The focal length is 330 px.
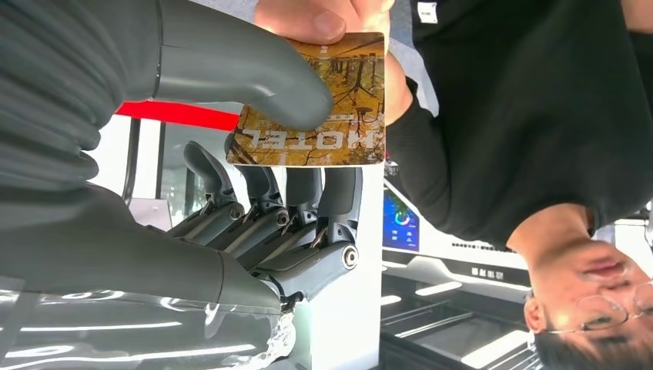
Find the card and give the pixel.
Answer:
[350,96]

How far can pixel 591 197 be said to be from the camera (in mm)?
465

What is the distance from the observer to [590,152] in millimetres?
459

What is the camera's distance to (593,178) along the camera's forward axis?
46.1 cm

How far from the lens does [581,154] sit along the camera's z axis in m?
0.461
